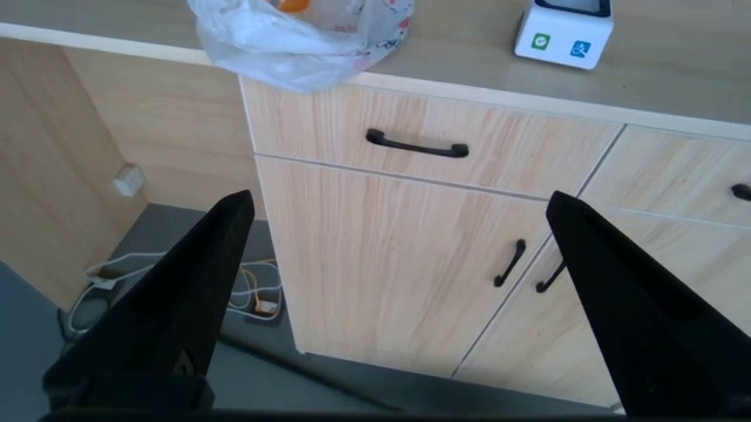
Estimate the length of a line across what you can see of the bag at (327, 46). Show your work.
Actual span ~ 19.8 cm
Edges: (203, 46), (398, 46)
Span in the image = 398 - 203 = 195 px
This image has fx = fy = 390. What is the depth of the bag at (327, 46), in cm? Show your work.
Distance from the camera = focal length * actual span / span in the image = 390 * 19.8 / 195 = 39.6 cm
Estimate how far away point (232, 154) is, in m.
1.174
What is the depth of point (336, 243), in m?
0.666
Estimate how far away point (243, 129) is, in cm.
109.9
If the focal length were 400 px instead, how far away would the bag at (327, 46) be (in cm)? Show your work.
Distance from the camera = focal length * actual span / span in the image = 400 * 19.8 / 195 = 40.6 cm
